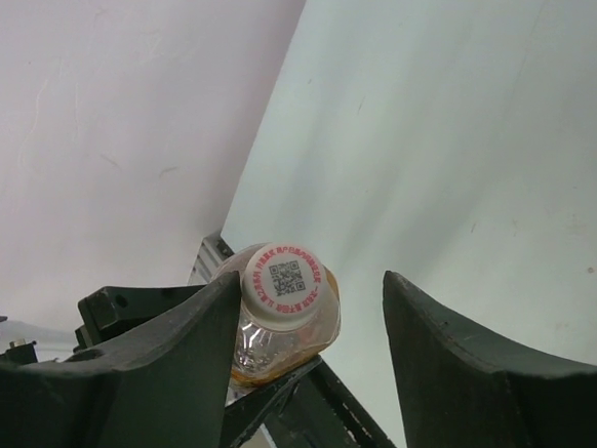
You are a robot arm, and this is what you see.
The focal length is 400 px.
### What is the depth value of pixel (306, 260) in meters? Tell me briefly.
The range from the camera to pixel (306, 260) is 0.148 metres.

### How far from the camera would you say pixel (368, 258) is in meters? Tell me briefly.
Relative to the camera, pixel (368, 258) sits at a depth of 0.481 metres.

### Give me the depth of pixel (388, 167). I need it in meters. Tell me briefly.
Pixel (388, 167) is at a depth of 0.481 metres.

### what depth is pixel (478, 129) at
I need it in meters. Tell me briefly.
From the viewpoint of this photo, pixel (478, 129) is 0.394 metres away.

